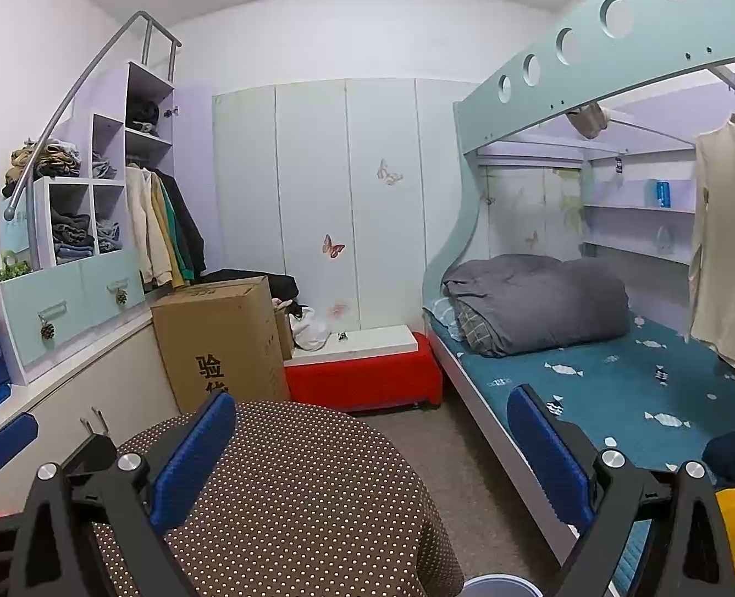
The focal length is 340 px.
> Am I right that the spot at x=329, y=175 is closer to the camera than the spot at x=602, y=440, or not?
No
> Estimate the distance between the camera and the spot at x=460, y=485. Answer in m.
1.17
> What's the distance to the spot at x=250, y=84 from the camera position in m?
1.60
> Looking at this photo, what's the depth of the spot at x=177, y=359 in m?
1.20
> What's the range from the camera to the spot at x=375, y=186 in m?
1.79
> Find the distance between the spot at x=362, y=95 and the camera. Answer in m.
1.66
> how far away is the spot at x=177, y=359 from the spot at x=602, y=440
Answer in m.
1.51
